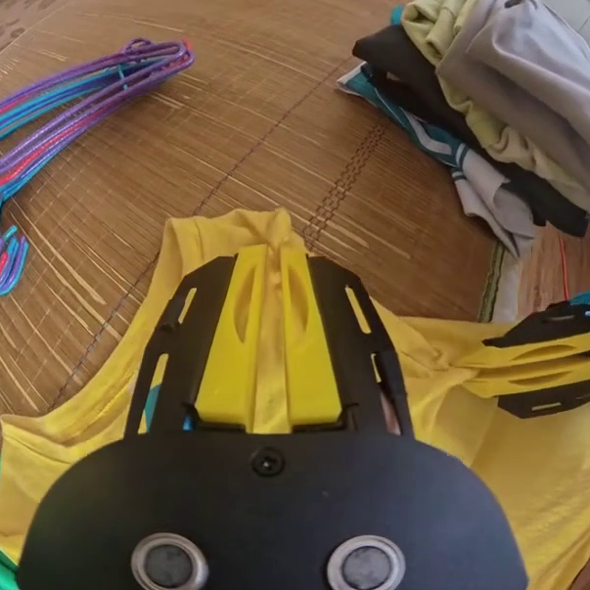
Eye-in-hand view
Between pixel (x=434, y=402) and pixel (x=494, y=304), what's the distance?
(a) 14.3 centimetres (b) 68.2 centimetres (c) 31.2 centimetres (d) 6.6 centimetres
(a) 14.3 centimetres
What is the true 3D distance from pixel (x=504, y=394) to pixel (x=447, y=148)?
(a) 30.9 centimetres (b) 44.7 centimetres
(a) 30.9 centimetres
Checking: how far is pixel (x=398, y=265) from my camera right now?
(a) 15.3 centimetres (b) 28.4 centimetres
(b) 28.4 centimetres
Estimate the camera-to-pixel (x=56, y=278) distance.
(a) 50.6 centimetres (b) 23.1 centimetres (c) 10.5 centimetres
(b) 23.1 centimetres
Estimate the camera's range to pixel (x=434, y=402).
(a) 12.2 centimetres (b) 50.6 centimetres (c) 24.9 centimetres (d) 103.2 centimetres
(c) 24.9 centimetres
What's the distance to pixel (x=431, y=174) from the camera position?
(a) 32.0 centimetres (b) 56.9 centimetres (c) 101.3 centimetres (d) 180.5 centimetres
(a) 32.0 centimetres
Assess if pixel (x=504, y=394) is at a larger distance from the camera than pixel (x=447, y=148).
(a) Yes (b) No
(b) No
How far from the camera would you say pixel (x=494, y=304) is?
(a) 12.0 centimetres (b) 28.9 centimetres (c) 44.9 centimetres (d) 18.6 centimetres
(b) 28.9 centimetres
